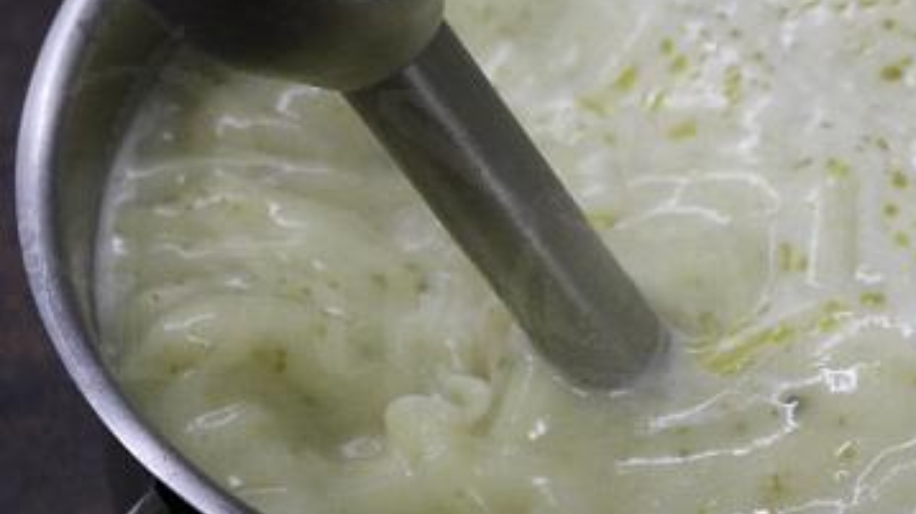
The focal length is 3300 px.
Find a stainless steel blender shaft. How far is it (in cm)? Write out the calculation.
Location: (513, 216)
Opposite edges: (400, 70), (635, 377)
Size in pixels = √((635 - 400)² + (377 - 70)²) = 387 px
Real size ≈ 7.5 cm
Depth = focal length · real size / size in pixels = 3300 · 7.5 / 387 = 64.0 cm
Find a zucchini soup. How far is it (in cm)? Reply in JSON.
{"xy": [814, 218], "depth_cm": 70.2}
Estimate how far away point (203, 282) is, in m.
0.694
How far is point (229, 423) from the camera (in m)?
0.661
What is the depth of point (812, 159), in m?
0.715
